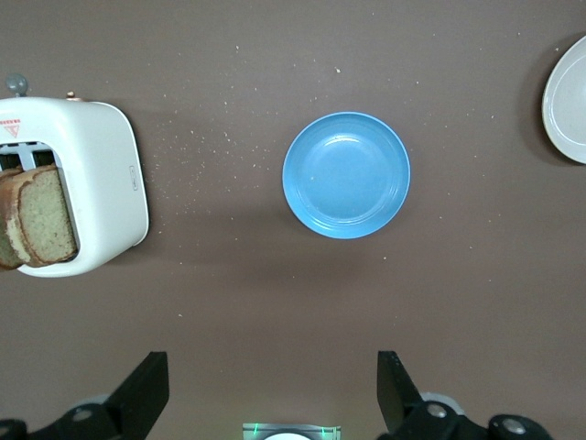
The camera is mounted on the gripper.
Q: Which one is more in the foreground, the spot at (342,305) or the spot at (442,45)?
A: The spot at (442,45).
Q: How far is the spot at (442,45) from the spot at (70,293) in mm?
A: ~748 mm.
Q: Depth of the spot at (457,260) from the viewer in mm?
A: ~610 mm.
Q: Does the spot at (504,82) fall at a range of less than 910 mm from the camera? (yes/no)
A: Yes.
Q: How far is the spot at (62,339) from where the picture was taken in mm?
A: ~658 mm.
Q: What's the distance to the spot at (70,293) from the camera position in mm?
A: ~635 mm.
Q: At what distance from the camera does the spot at (114,29) appear in mm?
A: ~526 mm.
Q: Estimate, in the real 3D scene, the distance from the spot at (504,82) to the spot at (342,305). Report lengths in mm.
A: ~442 mm.
